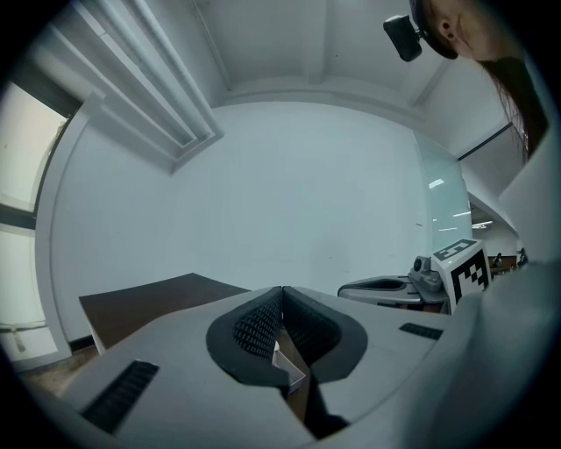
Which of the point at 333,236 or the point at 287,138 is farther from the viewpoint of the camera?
the point at 287,138

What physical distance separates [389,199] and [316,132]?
90.0 cm

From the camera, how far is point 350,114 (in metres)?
1.098

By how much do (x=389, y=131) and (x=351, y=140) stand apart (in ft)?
1.901

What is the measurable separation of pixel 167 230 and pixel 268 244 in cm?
104.3

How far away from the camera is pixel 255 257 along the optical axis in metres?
0.975

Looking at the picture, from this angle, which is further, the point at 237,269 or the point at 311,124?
the point at 311,124

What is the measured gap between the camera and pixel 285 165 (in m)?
1.059

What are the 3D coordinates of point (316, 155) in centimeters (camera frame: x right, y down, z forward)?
(30.5, -58.9, 104.9)

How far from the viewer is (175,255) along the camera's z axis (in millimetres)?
1035

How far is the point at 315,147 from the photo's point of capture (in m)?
1.062

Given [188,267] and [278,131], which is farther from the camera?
[278,131]

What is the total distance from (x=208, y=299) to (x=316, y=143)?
143.8 cm

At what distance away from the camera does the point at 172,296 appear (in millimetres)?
543

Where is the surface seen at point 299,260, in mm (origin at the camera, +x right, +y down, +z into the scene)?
(131, 266, 945)

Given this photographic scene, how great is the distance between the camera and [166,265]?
1.030m

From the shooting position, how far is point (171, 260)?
40.67 inches
